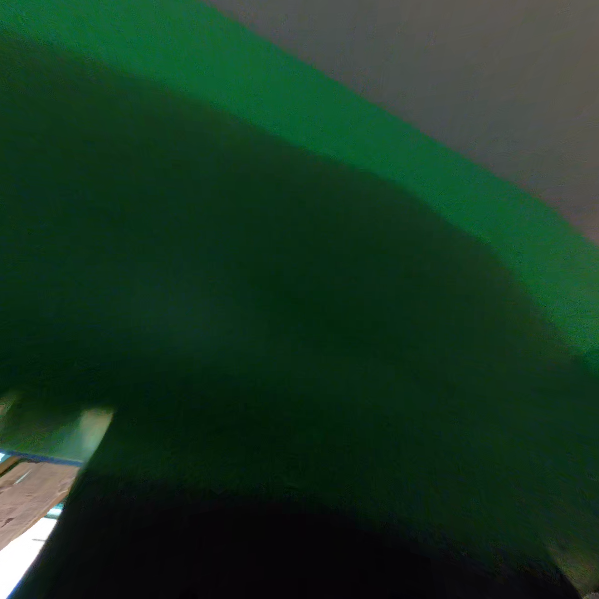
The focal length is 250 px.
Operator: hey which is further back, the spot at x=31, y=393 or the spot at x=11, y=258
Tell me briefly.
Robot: I think the spot at x=31, y=393.
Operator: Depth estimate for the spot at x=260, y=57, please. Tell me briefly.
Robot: Maybe 4.8 centimetres.
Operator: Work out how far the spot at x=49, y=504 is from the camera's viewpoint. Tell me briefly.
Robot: 70.5 centimetres.
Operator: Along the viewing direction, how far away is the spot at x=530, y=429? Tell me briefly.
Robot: Approximately 7.5 centimetres.
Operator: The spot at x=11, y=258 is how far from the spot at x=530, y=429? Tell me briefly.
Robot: I'd say 13.2 centimetres.
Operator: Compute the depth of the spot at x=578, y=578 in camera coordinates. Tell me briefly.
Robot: About 8.6 centimetres from the camera.
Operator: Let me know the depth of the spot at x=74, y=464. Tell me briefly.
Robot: 7.0 centimetres from the camera.
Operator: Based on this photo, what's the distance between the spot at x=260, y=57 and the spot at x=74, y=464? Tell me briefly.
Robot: Roughly 11.0 centimetres.
